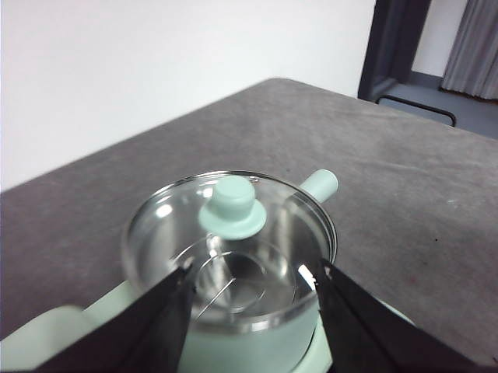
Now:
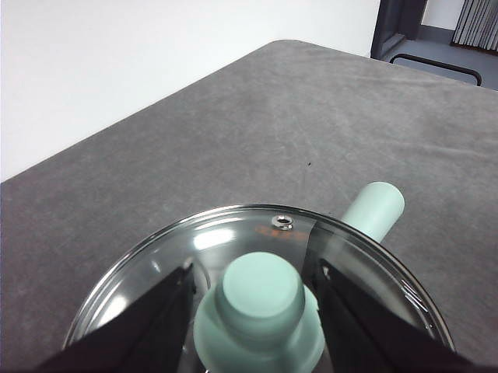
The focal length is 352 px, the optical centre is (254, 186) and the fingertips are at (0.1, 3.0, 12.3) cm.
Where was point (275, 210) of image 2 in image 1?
[250, 175]
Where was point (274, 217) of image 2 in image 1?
[248, 177]
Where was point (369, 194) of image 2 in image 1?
[315, 175]
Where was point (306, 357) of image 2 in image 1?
[253, 227]
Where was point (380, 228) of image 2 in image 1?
[318, 195]
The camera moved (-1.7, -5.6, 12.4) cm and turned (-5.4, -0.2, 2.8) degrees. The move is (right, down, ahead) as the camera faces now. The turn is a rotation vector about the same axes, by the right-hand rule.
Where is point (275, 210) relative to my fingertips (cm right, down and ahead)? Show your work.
Match in image 1: (250, 175)
Lens distortion: small
Corrected for the turn = (250, 175) rotated by (5.4, 0.2, -2.8) degrees = (250, 142)
Parallax in y = 142 − 210 = -68 px
Pixels from centre = 142 − 186 = -44 px
Depth = (focal length × move down − pixels from centre × move ahead) ÷ parallax = (352 × (-5.6) − (-44) × 12.4) ÷ (-68) = (-1971.2 − (-545.6)) ÷ (-68) = -1425.6 ÷ (-68) = 21.0 cm
Right of the camera = (x − centre x) × depth ÷ focal length = (275 − 254) × 21.0 ÷ 352 = 1.3 cm
Down from the camera = (y − centre y) × depth ÷ focal length = (210 − 186) × 21.0 ÷ 352 = 1.4 cm
From the fingertips = (right, down, depth) − fingertips = (1.3, 1.4, 21.0) − (0.1, 3.0, 12.3) = (1.2, -1.6, 8.7) cm
Is that point where the fingertips would close? no
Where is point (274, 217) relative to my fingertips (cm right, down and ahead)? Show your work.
Match in image 1: (248, 177)
Lens distortion: small
Corrected for the turn = (248, 177) rotated by (5.4, 0.2, -2.8) degrees = (248, 144)
Parallax in y = 144 − 217 = -73 px
Pixels from centre = 144 − 186 = -42 px
Depth = (focal length × move down − pixels from centre × move ahead) ÷ parallax = (352 × (-5.6) − (-42) × 12.4) ÷ (-73) = (-1971.2 − (-520.8)) ÷ (-73) = -1450.4 ÷ (-73) = 19.9 cm
Right of the camera = (x − centre x) × depth ÷ focal length = (274 − 254) × 19.9 ÷ 352 = 1.1 cm
Down from the camera = (y − centre y) × depth ÷ focal length = (217 − 186) × 19.9 ÷ 352 = 1.8 cm
From the fingertips = (right, down, depth) − fingertips = (1.1, 1.8, 19.9) − (0.1, 3.0, 12.3) = (1.0, -1.2, 7.6) cm
Is that point where the fingertips would close? no
